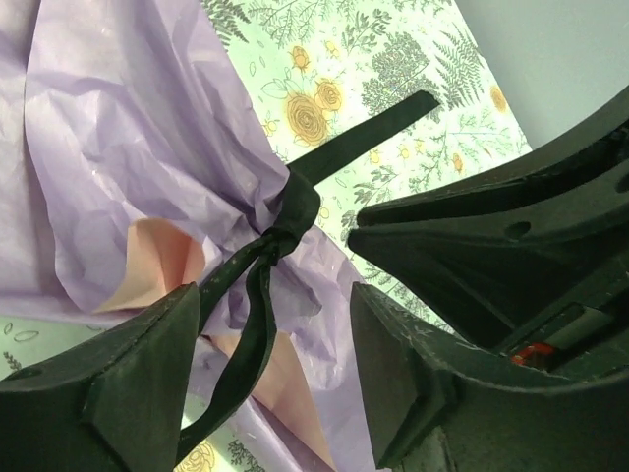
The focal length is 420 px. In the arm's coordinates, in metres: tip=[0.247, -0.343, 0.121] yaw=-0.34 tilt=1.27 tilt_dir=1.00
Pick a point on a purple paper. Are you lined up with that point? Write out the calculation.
Purple paper: at (61, 123)
Where the gripper would land, going straight down: (218, 309)
Gap right in the image ≈ -0.071 m
Gap up in the image ≈ 0.076 m
Image right, in the arm's axes = (cos(yaw), sin(yaw)) = (cos(-0.34), sin(-0.34)) = (0.943, -0.333)
Image up, in the arm's axes = (-sin(yaw), cos(yaw)) = (0.333, 0.943)
Move = gap right * image right + gap up * image up = -0.071 * (0.943, -0.333) + 0.076 * (0.333, 0.943) = (-0.042, 0.095) m
New position = tip + move = (0.247, -0.343) + (-0.042, 0.095) = (0.205, -0.248) m
Distance to move = sqrt((-0.042)^2 + 0.095^2) = 0.104 m
Lined up (within 0.02 m)? 0.104 >= 0.02, so no
